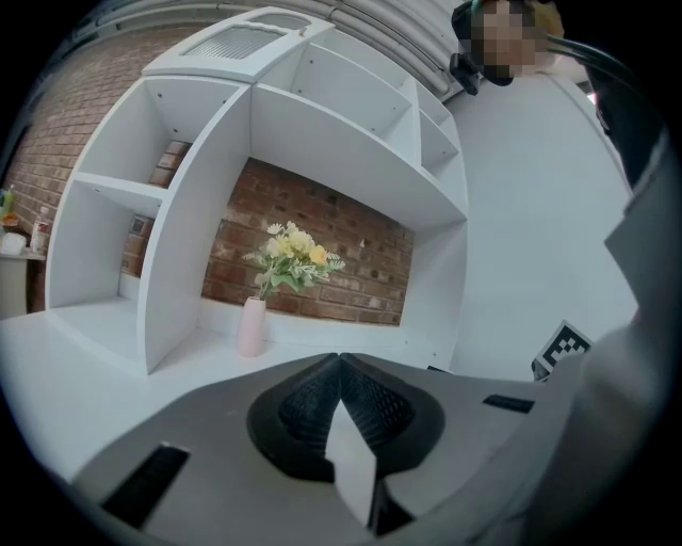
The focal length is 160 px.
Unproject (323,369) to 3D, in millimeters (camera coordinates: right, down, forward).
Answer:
(-9, 57, 84)

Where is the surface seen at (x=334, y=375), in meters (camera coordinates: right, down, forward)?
(-0.004, 0.069, 0.094)

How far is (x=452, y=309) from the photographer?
0.44 m

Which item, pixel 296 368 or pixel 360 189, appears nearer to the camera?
pixel 296 368

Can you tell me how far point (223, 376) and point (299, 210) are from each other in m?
0.50

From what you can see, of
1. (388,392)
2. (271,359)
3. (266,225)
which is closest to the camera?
(388,392)

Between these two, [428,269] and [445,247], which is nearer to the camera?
[445,247]

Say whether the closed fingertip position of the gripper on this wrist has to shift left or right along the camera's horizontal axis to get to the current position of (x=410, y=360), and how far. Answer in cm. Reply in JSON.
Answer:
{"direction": "right", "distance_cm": 22.3}

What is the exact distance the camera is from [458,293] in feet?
1.43

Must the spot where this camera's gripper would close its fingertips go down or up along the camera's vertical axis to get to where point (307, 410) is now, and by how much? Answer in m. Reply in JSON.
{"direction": "down", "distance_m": 0.018}

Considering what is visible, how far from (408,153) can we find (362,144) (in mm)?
150

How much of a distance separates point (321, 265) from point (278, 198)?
324 mm

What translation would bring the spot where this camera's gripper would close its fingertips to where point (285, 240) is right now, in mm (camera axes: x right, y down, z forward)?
(-121, -116, 209)

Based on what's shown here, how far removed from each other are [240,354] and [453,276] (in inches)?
24.69

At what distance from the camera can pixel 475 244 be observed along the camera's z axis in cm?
66.2

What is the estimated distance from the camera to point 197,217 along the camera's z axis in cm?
21.8

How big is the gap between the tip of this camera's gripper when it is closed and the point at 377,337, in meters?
0.49

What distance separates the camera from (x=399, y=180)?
0.38 meters

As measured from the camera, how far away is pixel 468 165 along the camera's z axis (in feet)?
2.37

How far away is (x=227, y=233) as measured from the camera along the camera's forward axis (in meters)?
0.42

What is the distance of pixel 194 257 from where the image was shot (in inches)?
9.72

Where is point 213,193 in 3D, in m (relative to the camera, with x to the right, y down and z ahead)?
(-0.248, -0.152, 0.250)

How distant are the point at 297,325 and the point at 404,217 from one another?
525 mm

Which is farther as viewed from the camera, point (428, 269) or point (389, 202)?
point (428, 269)

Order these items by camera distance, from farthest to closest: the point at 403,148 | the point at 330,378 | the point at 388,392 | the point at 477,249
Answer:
the point at 477,249, the point at 403,148, the point at 330,378, the point at 388,392

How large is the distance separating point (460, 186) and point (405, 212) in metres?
0.25

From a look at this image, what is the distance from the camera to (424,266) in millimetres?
580
